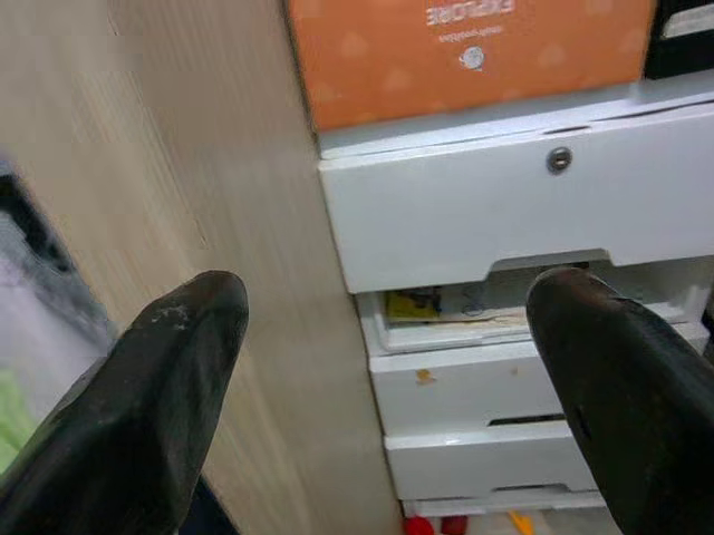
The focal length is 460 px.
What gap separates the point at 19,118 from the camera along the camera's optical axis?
124mm

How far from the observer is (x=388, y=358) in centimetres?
57.6

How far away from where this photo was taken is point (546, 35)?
14.04 inches

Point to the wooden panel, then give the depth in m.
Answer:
[189, 224], 0.153 m

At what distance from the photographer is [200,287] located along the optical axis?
0.276ft

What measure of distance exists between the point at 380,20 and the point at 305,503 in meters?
0.339

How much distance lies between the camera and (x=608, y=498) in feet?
0.236

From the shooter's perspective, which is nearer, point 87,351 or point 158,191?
point 158,191

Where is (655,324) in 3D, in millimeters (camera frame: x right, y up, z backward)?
(45, -9, -69)

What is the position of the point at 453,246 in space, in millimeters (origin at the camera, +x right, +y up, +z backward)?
(92, 19, -451)

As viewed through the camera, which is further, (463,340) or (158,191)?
(463,340)

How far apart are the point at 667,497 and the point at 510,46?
373mm

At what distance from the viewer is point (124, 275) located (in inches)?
6.02

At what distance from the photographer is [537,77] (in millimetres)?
375

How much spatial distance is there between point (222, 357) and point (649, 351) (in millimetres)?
70

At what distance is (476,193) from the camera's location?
0.418 metres

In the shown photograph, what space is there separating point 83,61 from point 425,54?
0.974 ft

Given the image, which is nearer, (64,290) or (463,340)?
(64,290)
